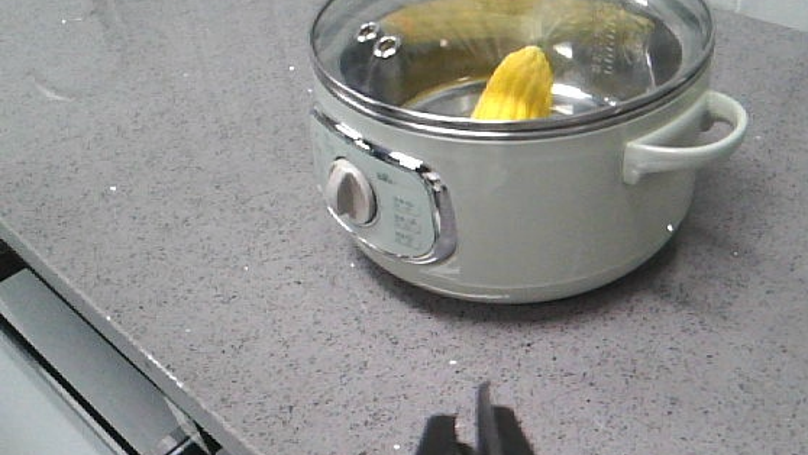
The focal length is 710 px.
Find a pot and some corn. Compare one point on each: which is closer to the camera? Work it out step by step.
Pot: pixel (542, 207), depth ≈ 37.0 cm
Corn: pixel (516, 93), depth ≈ 46.3 cm
Comparison: 37.0 < 46.3
Closer: pot
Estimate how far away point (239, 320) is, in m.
0.45
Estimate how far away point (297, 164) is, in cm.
57.6
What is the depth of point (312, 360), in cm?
42.5
